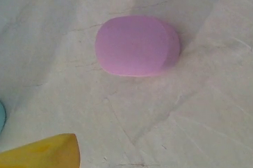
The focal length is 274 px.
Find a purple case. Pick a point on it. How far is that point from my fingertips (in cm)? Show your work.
Where the fingertips would meet: pixel (166, 148), depth ≈ 9.3 cm
Purple case: pixel (138, 45), depth ≈ 17.8 cm
Forward = object depth − fingertip depth = 17.8 − 9.3 = 8.5 cm
Right of the fingertips ≈ -1.7 cm
Down from the fingertips ≈ -3.5 cm
Straight-line distance = √(forward² + right² + down²) = √(8.5² + (-1.7)² + (-3.5)²) = 9.3 cm
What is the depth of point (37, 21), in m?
0.262
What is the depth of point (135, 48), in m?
0.179
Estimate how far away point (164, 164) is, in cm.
19.3
